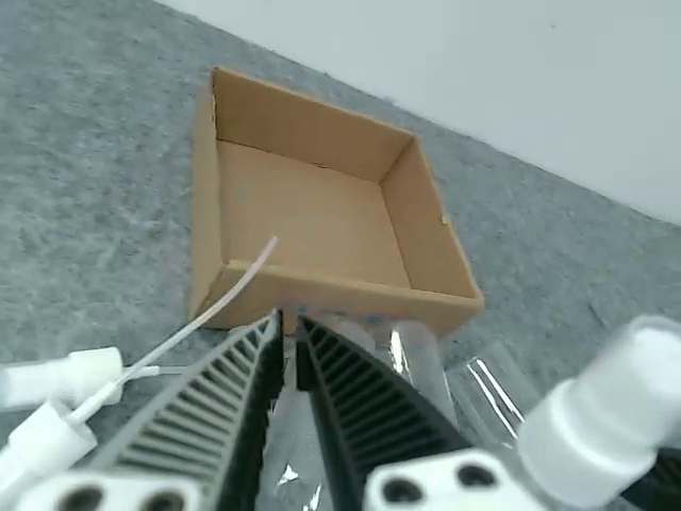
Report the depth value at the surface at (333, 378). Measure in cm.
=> 11.2
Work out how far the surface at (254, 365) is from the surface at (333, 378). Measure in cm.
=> 1.8
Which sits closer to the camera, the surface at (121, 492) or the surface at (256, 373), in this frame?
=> surface at (121, 492)
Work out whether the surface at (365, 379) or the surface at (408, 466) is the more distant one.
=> surface at (365, 379)
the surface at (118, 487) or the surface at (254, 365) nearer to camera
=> surface at (118, 487)
